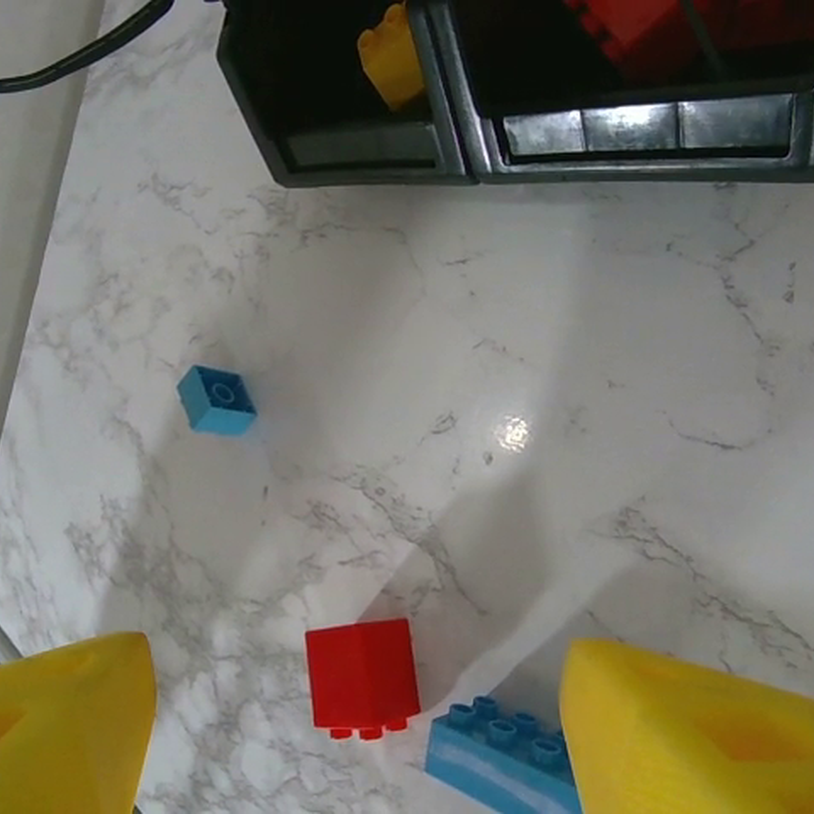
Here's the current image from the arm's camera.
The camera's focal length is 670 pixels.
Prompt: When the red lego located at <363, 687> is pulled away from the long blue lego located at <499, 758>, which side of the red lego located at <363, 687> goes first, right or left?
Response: Left

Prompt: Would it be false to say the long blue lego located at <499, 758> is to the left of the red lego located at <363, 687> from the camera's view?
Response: Yes

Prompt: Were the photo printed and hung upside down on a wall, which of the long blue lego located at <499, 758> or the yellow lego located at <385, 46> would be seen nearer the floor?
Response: The yellow lego

